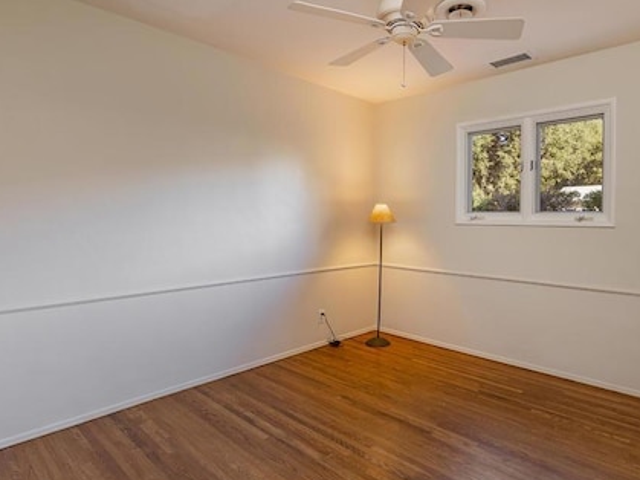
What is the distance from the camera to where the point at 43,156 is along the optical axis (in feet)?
9.00

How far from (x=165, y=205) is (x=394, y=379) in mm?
2223

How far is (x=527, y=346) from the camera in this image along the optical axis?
11.2ft

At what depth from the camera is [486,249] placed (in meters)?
3.69

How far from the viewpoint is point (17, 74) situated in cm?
265

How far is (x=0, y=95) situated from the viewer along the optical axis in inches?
102

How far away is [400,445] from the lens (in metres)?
2.40

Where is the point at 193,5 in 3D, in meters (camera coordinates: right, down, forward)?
(-0.77, -1.48, 2.71)

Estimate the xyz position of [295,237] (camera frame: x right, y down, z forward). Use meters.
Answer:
(-0.20, -0.03, 4.02)

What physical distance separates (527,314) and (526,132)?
1.61 metres

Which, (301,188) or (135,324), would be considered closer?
(135,324)

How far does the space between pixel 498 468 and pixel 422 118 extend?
3.23 m

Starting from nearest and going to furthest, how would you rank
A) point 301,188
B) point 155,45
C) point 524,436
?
1. point 524,436
2. point 155,45
3. point 301,188

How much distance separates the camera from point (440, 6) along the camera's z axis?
7.52ft

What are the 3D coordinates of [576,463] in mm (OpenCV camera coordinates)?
(1405, 1223, 2078)

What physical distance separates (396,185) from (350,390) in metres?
2.25

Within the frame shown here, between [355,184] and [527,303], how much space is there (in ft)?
7.08

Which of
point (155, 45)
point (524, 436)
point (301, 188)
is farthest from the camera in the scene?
point (301, 188)

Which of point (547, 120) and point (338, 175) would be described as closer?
point (547, 120)

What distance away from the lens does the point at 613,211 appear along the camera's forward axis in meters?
2.82

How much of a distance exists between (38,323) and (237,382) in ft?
4.54

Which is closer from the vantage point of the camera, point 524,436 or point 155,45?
point 524,436

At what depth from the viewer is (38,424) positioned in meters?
2.80
